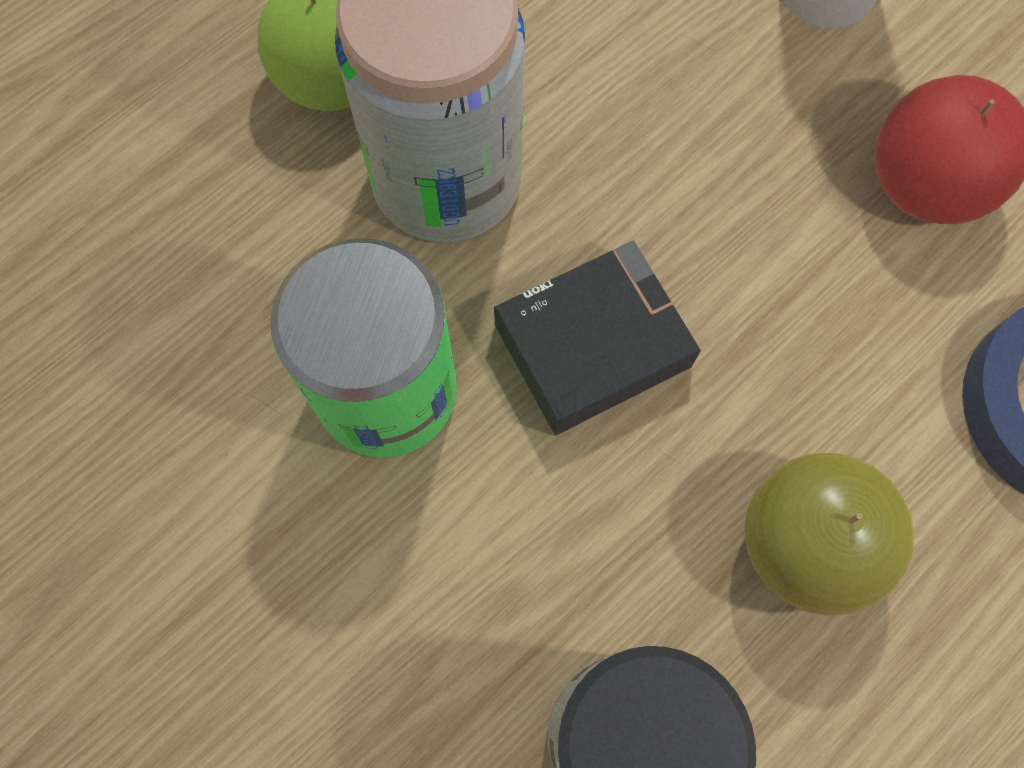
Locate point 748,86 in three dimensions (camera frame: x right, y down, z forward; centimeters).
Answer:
(13.8, -17.3, 58.2)

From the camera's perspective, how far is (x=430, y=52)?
0.415 m

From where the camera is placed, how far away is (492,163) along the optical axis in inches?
19.02

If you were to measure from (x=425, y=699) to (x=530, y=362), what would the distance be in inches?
6.74

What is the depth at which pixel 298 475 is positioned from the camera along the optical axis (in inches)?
20.12

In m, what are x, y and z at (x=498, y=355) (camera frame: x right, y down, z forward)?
(-0.007, -0.015, 0.531)

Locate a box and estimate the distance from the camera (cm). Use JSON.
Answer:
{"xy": [595, 337], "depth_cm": 50.4}

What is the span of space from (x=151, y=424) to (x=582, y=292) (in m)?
0.234

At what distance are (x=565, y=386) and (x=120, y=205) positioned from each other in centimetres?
27.2

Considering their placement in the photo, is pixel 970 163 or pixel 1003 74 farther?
pixel 1003 74

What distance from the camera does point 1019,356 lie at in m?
0.507

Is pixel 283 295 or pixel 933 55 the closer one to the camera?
pixel 283 295

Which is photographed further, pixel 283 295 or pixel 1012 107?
pixel 1012 107

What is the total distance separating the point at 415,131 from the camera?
1.439 ft

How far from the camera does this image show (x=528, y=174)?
0.564 meters

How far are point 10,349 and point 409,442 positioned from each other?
22.5cm

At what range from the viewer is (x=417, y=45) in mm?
416

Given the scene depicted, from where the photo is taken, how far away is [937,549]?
501 millimetres
